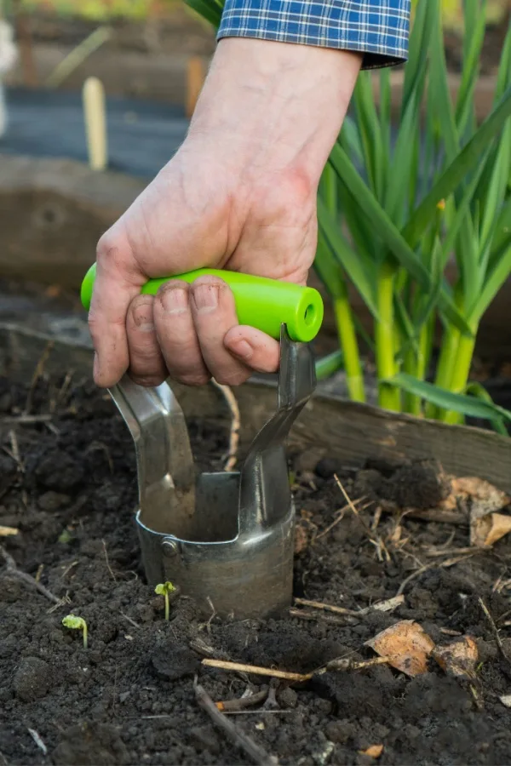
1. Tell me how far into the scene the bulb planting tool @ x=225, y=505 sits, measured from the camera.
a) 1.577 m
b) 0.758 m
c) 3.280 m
b
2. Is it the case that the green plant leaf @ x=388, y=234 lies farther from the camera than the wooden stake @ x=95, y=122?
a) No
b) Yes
a
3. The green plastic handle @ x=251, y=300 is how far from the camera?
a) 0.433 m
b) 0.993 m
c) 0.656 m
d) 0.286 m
c
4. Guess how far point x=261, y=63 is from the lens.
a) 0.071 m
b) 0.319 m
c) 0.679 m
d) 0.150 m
c
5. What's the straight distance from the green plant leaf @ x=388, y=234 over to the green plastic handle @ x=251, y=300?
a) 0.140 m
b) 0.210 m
a
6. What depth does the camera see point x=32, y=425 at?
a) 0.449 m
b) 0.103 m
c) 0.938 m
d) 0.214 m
c
